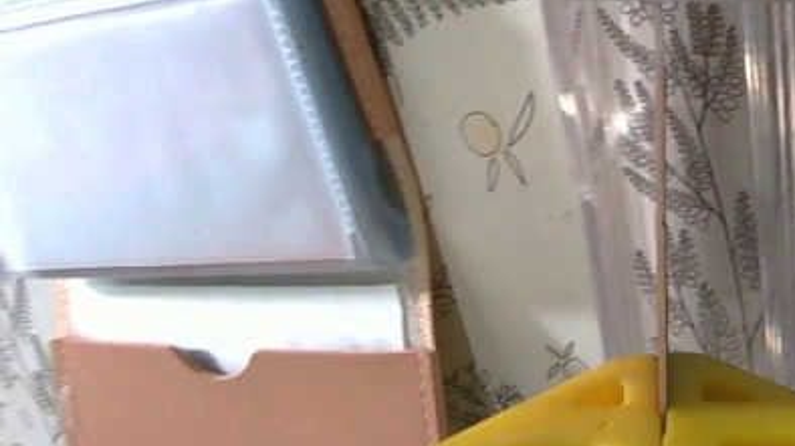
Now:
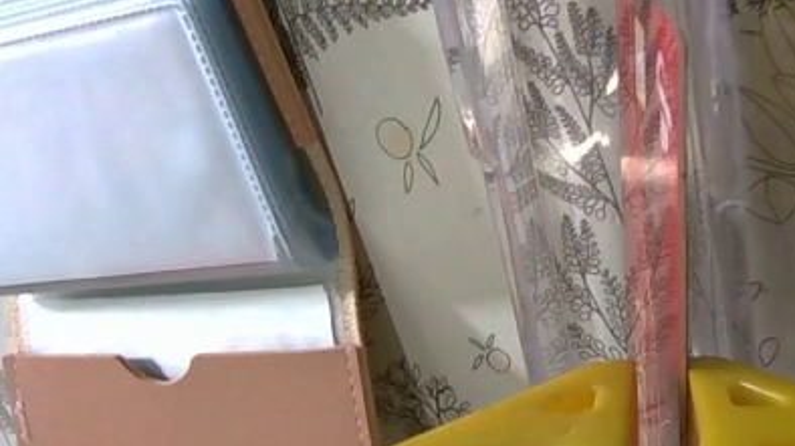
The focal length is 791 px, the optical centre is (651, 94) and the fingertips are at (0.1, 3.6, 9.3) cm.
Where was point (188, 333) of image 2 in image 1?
[248, 327]
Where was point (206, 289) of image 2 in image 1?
[271, 283]
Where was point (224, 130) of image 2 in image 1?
[304, 119]
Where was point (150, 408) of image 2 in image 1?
[205, 402]
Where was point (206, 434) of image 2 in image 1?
[265, 433]
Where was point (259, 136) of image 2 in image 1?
[340, 127]
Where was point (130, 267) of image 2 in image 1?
[193, 257]
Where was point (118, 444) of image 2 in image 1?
[169, 438]
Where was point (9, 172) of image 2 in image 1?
[68, 152]
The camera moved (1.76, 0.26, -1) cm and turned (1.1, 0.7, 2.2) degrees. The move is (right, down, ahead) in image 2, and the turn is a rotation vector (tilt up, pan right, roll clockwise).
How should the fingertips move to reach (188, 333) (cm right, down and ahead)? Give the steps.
Same point in image 1: (248, 327)
Lens distortion: small
Corrected for the turn = (248, 327) rotated by (-1.1, -0.7, -2.2) degrees = (243, 361)
Disparity in x = 243 − 188 = 55 px
Pixels from centre = 243 − 651 = -408 px
Depth = (focal length × move right − pixels from centre × move ahead) ÷ disparity = (791 × 1.76 − (-408) × (-1)) ÷ 55 = (1392.16 − 408) ÷ 55 = 984.16 ÷ 55 = 17.9 cm
Right of the camera ≈ -10.6 cm
Down from the camera ≈ 5.5 cm
Offset = (right, down, depth) − fingertips = (-10.6, 5.5, 17.9) − (0.1, 3.6, 9.3) = (-10.7, 1.9, 8.6) cm
Between the fingers? no
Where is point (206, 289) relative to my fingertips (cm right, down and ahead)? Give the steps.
Same point in image 1: (271, 283)
Lens distortion: small
Corrected for the turn = (271, 283) rotated by (-1.1, -0.7, -2.2) degrees = (265, 315)
Disparity in x = 265 − 206 = 59 px
Pixels from centre = 265 − 651 = -386 px
Depth = (focal length × move right − pixels from centre × move ahead) ÷ disparity = (791 × 1.76 − (-386) × (-1)) ÷ 59 = (1392.16 − 386) ÷ 59 = 1006.16 ÷ 59 = 17.1 cm
Right of the camera = (x − centre x) × depth ÷ focal length = (206 − 651) × 17.1 ÷ 791 = -9.6 cm
Down from the camera = (y − centre y) × depth ÷ focal length = (289 − 94) × 17.1 ÷ 791 = 4.2 cm
Offset = (right, down, depth) − fingertips = (-9.6, 4.2, 17.1) − (0.1, 3.6, 9.3) = (-9.7, 0.6, 7.8) cm
Between the fingers? no
